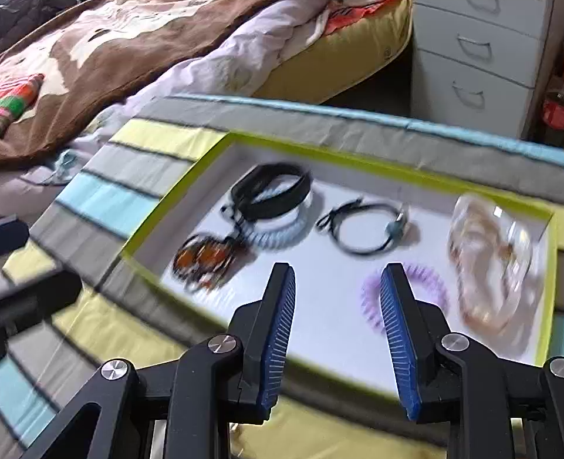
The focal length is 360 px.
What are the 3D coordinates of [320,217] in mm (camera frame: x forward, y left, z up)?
(276, -29, 9)

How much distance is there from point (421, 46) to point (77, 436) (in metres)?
1.09

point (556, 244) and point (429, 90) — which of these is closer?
point (556, 244)

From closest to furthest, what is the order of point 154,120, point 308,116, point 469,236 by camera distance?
point 469,236, point 308,116, point 154,120

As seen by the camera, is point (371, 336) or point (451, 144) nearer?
point (371, 336)

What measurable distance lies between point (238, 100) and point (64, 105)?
442mm

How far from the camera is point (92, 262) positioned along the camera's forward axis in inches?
11.46

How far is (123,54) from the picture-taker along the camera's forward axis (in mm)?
685

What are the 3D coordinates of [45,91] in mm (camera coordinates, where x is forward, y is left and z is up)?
(694, 590, 303)

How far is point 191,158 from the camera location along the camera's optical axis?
353 mm

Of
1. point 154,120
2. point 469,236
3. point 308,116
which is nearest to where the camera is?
point 469,236

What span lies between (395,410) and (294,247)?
13.3 cm

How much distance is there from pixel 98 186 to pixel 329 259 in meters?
0.26

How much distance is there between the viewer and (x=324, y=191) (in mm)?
293

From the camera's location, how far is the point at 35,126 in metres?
0.58

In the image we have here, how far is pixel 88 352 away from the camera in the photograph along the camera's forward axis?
237mm

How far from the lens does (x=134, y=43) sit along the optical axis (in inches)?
29.61

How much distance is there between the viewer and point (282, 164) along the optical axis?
0.30 metres

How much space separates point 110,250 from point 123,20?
3.558 feet

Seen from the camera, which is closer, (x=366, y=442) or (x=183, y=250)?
(x=366, y=442)

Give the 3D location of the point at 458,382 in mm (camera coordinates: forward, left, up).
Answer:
(68, -37, -35)

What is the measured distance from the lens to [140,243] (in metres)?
0.26

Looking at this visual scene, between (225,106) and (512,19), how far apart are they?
0.73 m
